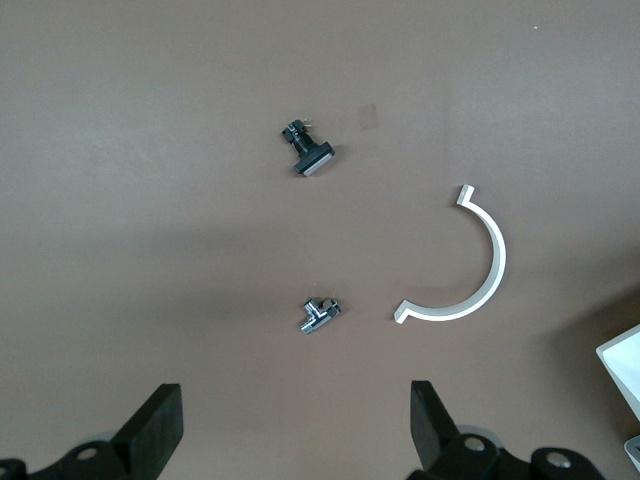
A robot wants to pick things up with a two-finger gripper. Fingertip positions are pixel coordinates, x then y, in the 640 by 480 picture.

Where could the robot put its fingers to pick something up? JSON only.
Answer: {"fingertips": [[302, 294], [329, 326]]}

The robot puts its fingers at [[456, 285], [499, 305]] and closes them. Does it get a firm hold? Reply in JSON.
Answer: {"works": true}

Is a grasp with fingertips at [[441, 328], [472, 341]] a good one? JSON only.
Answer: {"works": false, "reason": "misses"}

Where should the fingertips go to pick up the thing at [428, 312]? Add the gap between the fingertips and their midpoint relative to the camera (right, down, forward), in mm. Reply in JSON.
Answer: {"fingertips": [[477, 277], [499, 287]], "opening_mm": 31, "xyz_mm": [213, 49, 497]}

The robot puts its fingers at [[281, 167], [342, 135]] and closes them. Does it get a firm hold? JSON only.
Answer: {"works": true}

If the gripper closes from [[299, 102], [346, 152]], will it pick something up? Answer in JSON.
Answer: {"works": false, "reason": "slips"}

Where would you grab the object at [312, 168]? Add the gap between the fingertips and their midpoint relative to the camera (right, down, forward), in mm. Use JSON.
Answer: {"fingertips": [[288, 178], [332, 129]], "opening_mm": 81, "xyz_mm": [-16, -112, 480]}

